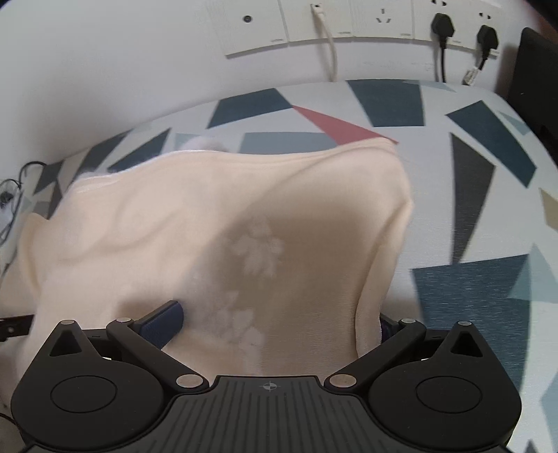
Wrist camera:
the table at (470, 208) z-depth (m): 0.162
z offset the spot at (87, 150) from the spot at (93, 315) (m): 0.259
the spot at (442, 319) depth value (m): 0.133
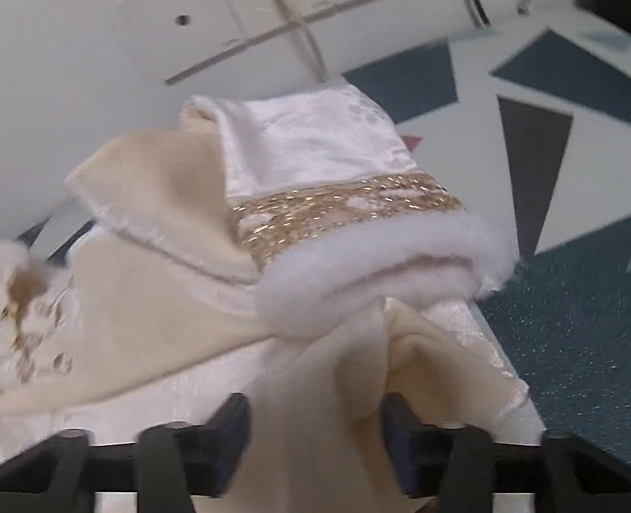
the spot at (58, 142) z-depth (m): 0.433
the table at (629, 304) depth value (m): 0.196
